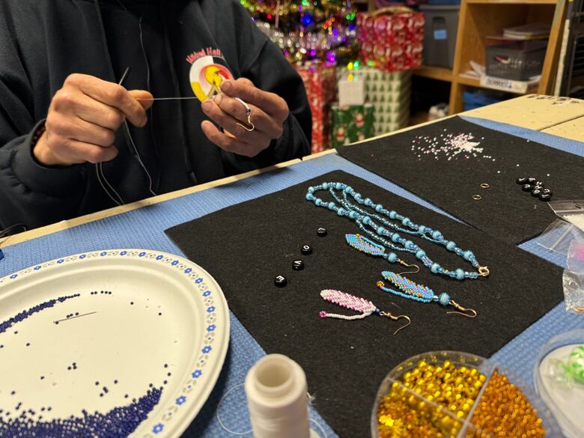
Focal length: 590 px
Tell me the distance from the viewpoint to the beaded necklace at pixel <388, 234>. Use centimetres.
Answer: The beaded necklace at pixel <388, 234> sits about 49.0 cm away.
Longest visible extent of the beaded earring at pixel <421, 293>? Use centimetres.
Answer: Somewhere around 7.5 cm.
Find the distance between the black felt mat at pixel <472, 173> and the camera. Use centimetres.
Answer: About 58.8 cm from the camera.
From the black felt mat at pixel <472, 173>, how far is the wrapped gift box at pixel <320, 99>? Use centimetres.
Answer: I get 80.5 cm.
